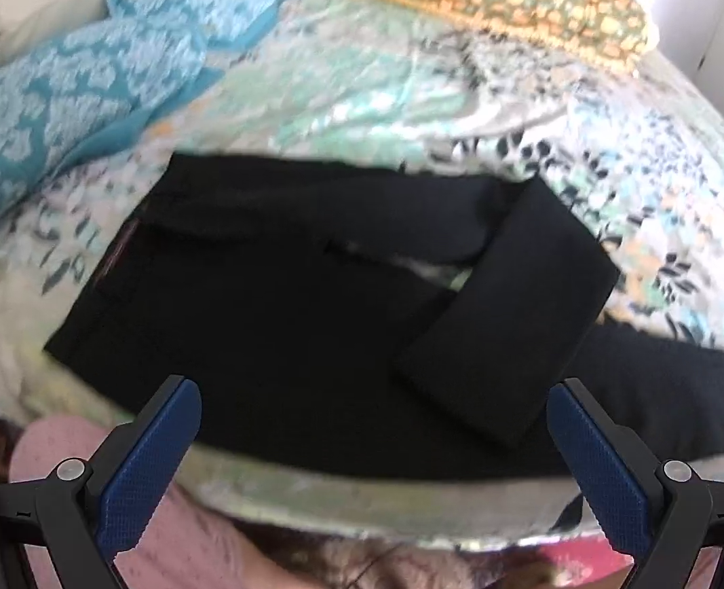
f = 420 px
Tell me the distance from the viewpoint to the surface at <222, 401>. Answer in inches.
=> 13.3 inches
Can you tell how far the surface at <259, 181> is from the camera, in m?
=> 0.514 metres
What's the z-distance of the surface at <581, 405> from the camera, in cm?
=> 9.3 centimetres
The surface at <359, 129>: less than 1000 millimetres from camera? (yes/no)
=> yes
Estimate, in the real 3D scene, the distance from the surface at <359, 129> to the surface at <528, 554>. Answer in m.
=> 0.800 metres
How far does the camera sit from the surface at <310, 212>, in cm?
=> 47.2 centimetres
